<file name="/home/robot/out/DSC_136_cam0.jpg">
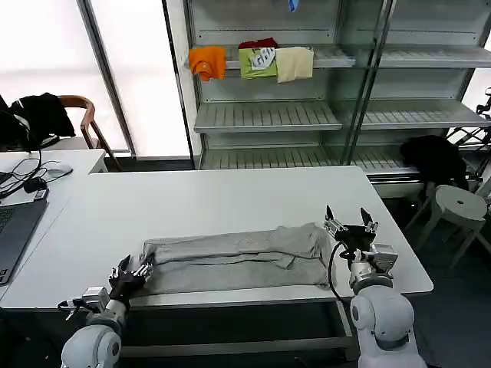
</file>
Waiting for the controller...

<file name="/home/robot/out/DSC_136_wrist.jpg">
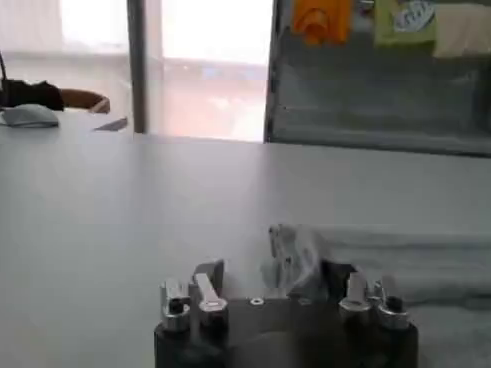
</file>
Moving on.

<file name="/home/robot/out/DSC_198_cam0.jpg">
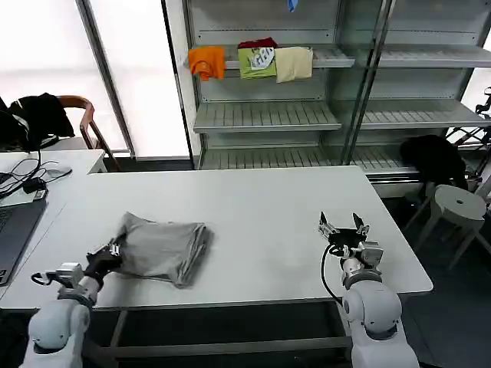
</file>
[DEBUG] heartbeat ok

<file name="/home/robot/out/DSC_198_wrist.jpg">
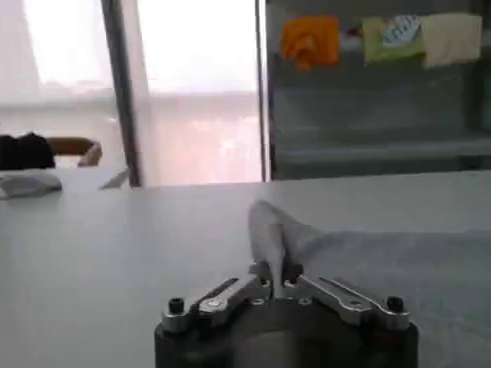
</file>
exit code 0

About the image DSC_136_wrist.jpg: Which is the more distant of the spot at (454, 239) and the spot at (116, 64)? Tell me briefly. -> The farther one is the spot at (116, 64).
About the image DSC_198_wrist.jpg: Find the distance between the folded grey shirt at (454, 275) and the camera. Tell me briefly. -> I'd say 29.2 cm.
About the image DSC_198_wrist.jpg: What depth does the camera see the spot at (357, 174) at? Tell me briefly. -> 151.1 cm or so.
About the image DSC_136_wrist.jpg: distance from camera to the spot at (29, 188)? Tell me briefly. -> It's about 36.7 cm away.
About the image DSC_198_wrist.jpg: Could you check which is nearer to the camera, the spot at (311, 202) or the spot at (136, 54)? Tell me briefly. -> The closer one is the spot at (311, 202).
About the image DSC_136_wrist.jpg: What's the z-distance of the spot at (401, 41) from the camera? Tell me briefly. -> Depth: 102.7 cm.
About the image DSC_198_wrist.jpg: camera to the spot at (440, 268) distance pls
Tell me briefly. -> It's roughly 30.4 cm from the lens.
